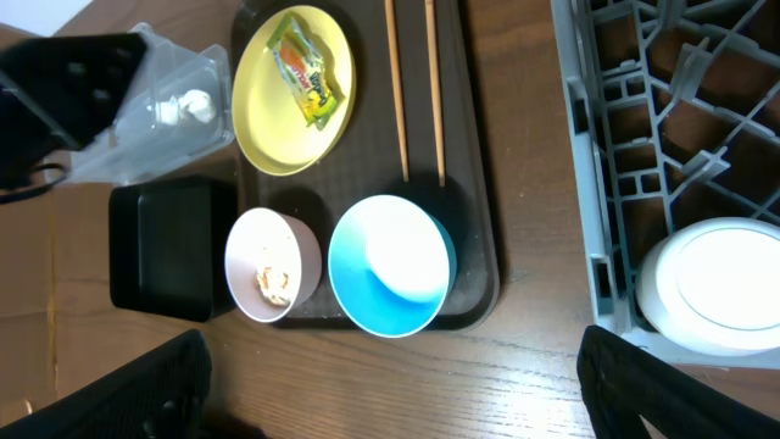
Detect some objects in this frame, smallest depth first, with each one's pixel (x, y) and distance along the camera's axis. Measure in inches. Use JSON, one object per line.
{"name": "white round container", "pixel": [712, 287], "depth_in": 6.7}
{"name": "gray dish rack", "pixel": [673, 109], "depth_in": 10.2}
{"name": "blue bowl", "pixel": [391, 265], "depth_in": 15.0}
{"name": "white round container", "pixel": [297, 249], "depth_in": 15.6}
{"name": "dark gray tray", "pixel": [365, 162], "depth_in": 15.7}
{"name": "snack packet", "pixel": [300, 62], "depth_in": 16.6}
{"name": "yellow plate", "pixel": [271, 131], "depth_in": 18.6}
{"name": "clear plastic container", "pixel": [176, 111], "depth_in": 19.4}
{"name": "black plastic container", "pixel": [168, 238], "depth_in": 23.4}

